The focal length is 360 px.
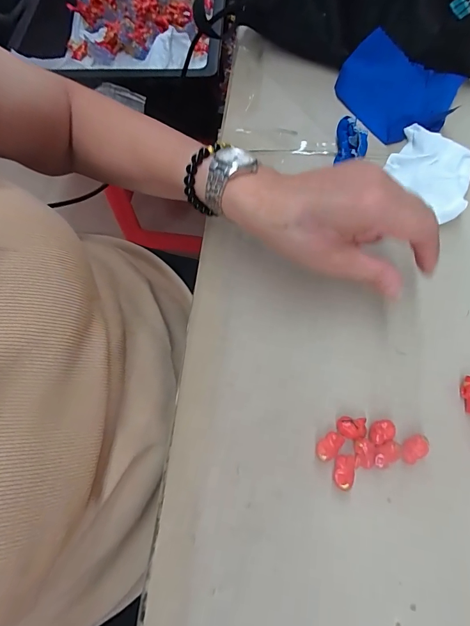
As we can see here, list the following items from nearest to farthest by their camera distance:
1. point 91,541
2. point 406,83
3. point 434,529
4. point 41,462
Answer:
point 41,462, point 434,529, point 91,541, point 406,83

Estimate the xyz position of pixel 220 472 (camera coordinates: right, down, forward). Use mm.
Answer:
(-7, 107, 266)

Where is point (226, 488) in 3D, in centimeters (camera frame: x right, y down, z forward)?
(-0.2, 11.6, 26.1)

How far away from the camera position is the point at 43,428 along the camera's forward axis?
8.55 inches

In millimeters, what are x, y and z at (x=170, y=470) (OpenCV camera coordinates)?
(-42, 109, 279)

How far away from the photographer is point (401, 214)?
7.90 inches

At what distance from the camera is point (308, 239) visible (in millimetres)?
222

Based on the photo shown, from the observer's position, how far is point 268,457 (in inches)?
10.37

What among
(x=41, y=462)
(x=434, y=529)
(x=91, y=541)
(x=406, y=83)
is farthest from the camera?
(x=406, y=83)

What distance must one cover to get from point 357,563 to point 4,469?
0.209 meters

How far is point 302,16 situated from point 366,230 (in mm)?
298

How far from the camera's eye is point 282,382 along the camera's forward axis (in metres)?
0.277

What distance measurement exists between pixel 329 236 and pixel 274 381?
11.9 centimetres

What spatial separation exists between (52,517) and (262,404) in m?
0.135

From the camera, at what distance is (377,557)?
0.777ft

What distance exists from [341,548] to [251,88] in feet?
1.376

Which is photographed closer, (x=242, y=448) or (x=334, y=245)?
(x=334, y=245)

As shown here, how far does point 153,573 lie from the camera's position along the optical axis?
0.852 ft

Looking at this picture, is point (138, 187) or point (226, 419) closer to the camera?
point (226, 419)

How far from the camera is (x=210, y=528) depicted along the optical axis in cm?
25.6

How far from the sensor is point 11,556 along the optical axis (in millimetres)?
203

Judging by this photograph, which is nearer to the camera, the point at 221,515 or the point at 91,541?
the point at 221,515

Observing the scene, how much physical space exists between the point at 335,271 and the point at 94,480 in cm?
19.8
